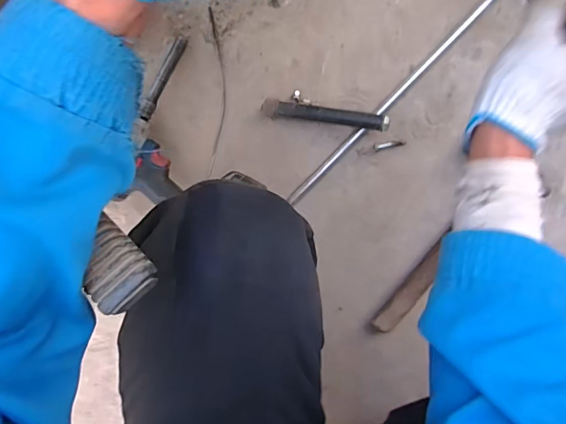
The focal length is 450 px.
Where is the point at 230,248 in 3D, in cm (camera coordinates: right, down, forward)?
(-3.8, 2.7, 32.8)

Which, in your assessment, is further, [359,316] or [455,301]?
[359,316]

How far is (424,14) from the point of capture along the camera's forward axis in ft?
2.09

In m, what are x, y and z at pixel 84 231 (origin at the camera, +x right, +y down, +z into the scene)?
(-0.105, 0.010, 0.237)

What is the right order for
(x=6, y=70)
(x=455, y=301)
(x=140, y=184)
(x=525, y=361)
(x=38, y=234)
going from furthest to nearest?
(x=140, y=184)
(x=455, y=301)
(x=525, y=361)
(x=38, y=234)
(x=6, y=70)

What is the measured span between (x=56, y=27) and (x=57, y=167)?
64mm

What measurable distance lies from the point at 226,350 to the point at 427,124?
45.7cm

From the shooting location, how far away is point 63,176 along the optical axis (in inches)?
8.75

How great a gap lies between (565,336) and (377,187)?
0.38 m

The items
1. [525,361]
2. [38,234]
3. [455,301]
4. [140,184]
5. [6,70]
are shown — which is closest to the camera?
[6,70]

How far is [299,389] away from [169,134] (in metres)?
0.43

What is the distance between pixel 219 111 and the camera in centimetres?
67.7

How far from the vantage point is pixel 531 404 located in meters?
0.29

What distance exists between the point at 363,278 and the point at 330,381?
0.17 metres

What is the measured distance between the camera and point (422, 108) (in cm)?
64.7

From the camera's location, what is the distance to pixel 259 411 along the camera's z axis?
376 mm

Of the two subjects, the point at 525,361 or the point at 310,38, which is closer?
the point at 525,361

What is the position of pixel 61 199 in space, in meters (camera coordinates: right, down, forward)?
(-0.111, -0.006, 0.224)

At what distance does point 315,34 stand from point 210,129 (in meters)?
0.20

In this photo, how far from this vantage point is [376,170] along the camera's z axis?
0.66 m

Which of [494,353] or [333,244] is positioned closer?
[494,353]

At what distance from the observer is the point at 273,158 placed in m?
0.67

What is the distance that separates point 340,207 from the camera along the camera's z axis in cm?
67.1
